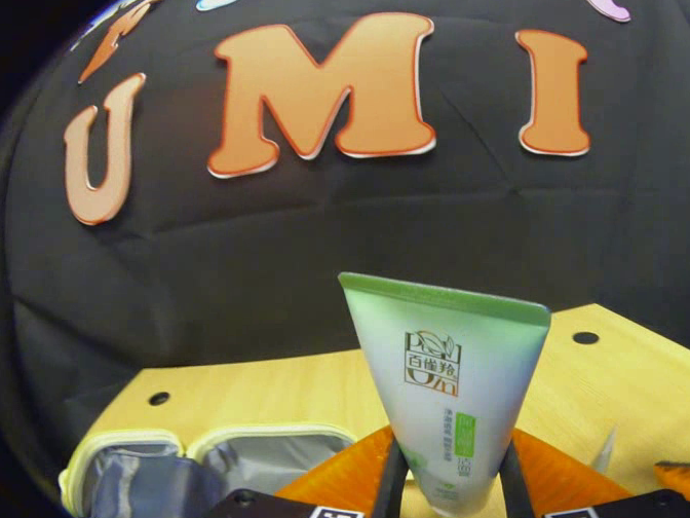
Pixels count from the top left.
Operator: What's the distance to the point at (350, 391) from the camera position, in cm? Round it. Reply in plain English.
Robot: In this image, the depth of the point at (350, 391) is roughly 50 centimetres.
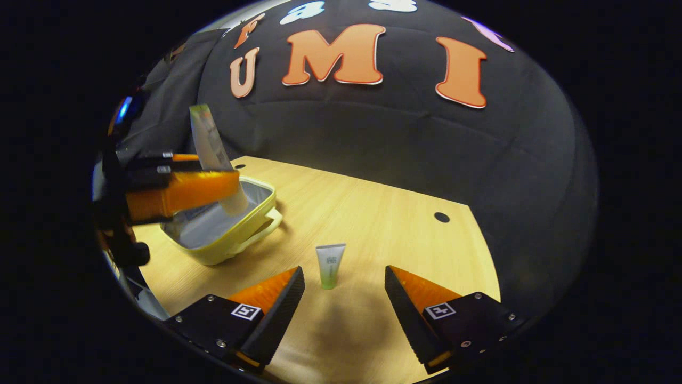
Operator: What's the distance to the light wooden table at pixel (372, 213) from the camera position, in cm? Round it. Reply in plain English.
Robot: In this image, the depth of the light wooden table at pixel (372, 213) is roughly 46 centimetres.
